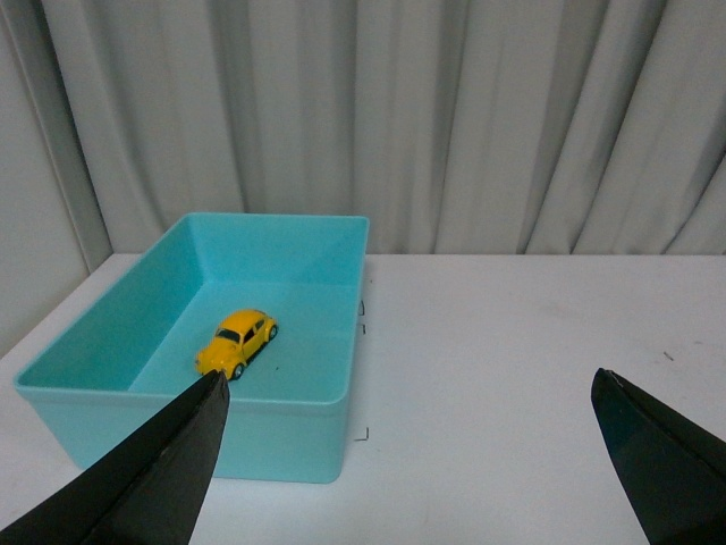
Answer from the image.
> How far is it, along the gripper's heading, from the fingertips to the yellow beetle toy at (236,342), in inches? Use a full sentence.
To be level with the yellow beetle toy at (236,342), the gripper must still advance 10.6 inches.
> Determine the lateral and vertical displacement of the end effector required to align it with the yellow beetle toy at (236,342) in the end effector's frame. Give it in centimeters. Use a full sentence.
To center the yellow beetle toy at (236,342) on the tool axis, the gripper moves 13.0 centimeters left and 20.2 centimeters down.
